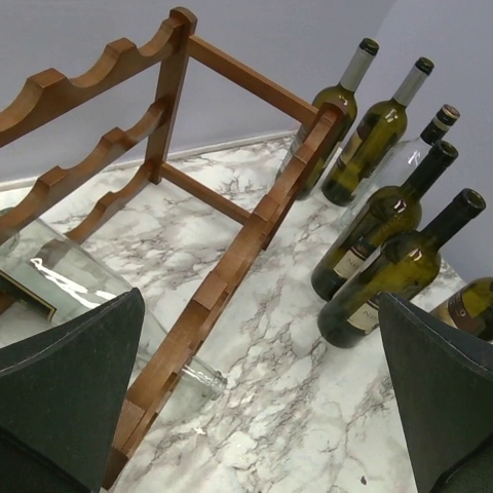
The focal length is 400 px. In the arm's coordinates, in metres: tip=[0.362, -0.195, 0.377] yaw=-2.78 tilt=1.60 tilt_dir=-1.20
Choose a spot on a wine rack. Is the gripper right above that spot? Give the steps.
Wine rack: pixel (47, 95)
Spot straight below the gripper: (141, 492)
Offset right in the picture ≈ -0.156 m
Offset up in the picture ≈ 0.225 m
Picture right, in the arm's axes = (cos(yaw), sin(yaw)) = (cos(-2.78), sin(-2.78)) = (-0.935, -0.354)
Picture up, in the arm's axes = (-sin(yaw), cos(yaw)) = (0.354, -0.935)
Move = offset right · picture right + offset up · picture up = -0.156 · (-0.935, -0.354) + 0.225 · (0.354, -0.935) = (0.226, -0.155) m
Target = tip + move = (0.362, -0.195) + (0.226, -0.155) = (0.588, -0.350) m
Distance to move = √(0.226² + (-0.155)²) = 0.274 m
Lined up (within 0.02 m)? 0.274 ≥ 0.02, so no
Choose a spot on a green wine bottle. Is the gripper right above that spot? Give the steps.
Green wine bottle: pixel (475, 310)
Spot straight below the gripper: (141, 492)
Offset right in the picture ≈ 0.322 m
Offset up in the picture ≈ 0.176 m
Picture right, in the arm's axes = (cos(yaw), sin(yaw)) = (cos(-2.78), sin(-2.78)) = (-0.935, -0.354)
Picture up, in the arm's axes = (-sin(yaw), cos(yaw)) = (0.354, -0.935)
Move = offset right · picture right + offset up · picture up = 0.322 · (-0.935, -0.354) + 0.176 · (0.354, -0.935) = (-0.239, -0.279) m
Target = tip + move = (0.362, -0.195) + (-0.239, -0.279) = (0.123, -0.474) m
Distance to move = √((-0.239)² + (-0.279)²) = 0.367 m
Lined up (within 0.02 m)? 0.367 ≥ 0.02, so no
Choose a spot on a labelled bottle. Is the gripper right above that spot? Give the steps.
Labelled bottle: pixel (390, 213)
Spot straight below the gripper: (141, 492)
Offset right in the picture ≈ 0.216 m
Offset up in the picture ≈ 0.284 m
Picture right, in the arm's axes = (cos(yaw), sin(yaw)) = (cos(-2.78), sin(-2.78)) = (-0.935, -0.354)
Picture up, in the arm's axes = (-sin(yaw), cos(yaw)) = (0.354, -0.935)
Move = offset right · picture right + offset up · picture up = 0.216 · (-0.935, -0.354) + 0.284 · (0.354, -0.935) = (-0.101, -0.342) m
Target = tip + move = (0.362, -0.195) + (-0.101, -0.342) = (0.261, -0.537) m
Distance to move = √((-0.101)² + (-0.342)²) = 0.357 m
Lined up (within 0.02 m)? 0.357 ≥ 0.02, so no
